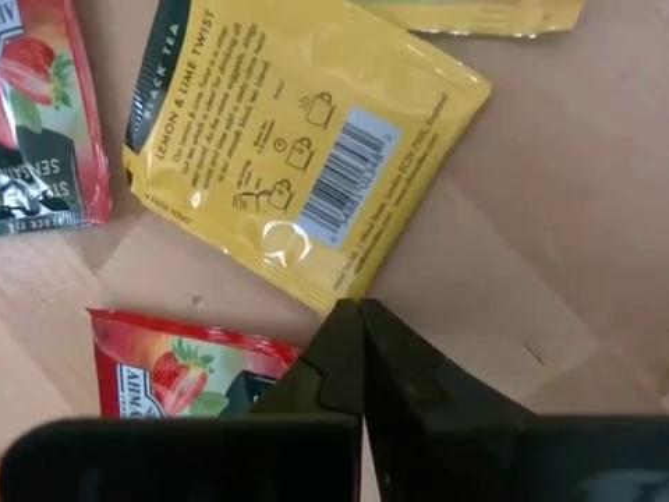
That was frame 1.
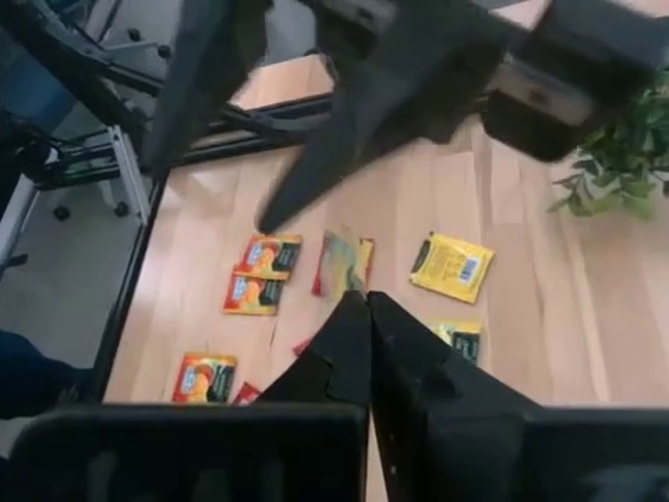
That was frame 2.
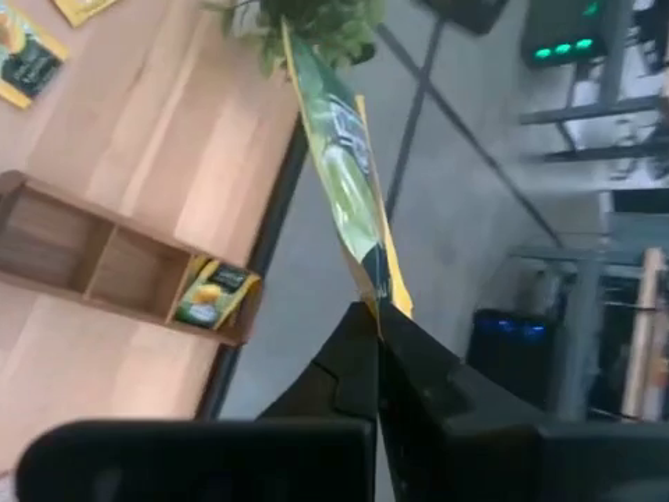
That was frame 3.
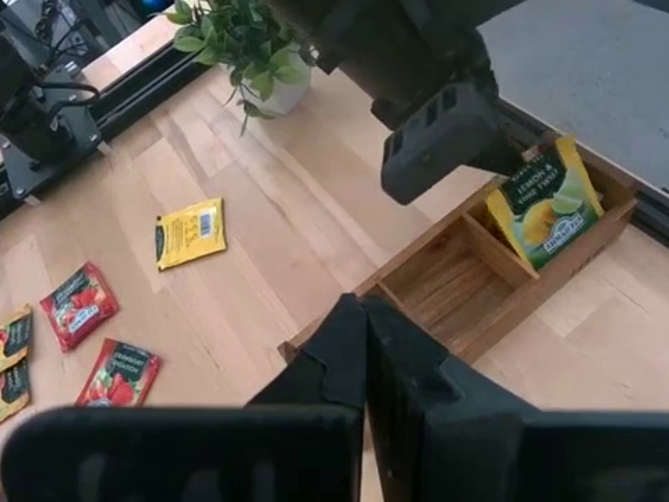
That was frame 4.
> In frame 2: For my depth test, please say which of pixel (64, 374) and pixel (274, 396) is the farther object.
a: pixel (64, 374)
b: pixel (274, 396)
a
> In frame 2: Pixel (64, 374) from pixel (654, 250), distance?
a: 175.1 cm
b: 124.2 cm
b
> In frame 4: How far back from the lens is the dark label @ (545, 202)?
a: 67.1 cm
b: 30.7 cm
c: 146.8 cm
b
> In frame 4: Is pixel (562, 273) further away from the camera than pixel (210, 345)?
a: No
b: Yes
a
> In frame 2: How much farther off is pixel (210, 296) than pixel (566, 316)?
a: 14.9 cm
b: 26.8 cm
a
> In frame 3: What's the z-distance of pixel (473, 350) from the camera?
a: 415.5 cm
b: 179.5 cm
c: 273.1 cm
c
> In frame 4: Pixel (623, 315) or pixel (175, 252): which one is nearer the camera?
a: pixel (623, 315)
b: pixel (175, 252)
a
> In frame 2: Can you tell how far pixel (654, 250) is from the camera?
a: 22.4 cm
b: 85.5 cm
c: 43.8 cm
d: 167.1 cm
c
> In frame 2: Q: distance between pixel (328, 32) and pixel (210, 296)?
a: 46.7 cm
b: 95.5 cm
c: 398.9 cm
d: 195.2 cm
a
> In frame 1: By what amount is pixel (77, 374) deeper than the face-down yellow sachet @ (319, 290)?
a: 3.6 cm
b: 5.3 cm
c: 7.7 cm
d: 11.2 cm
a
